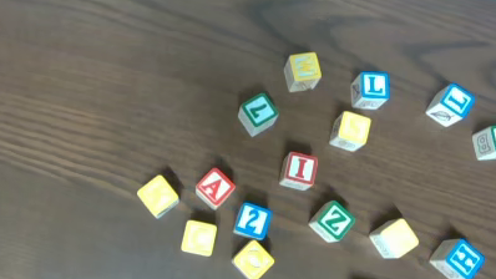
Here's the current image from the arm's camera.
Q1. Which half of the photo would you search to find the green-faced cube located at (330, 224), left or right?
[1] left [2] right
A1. 2

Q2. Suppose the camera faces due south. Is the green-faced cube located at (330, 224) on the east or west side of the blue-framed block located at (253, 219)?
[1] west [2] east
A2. 1

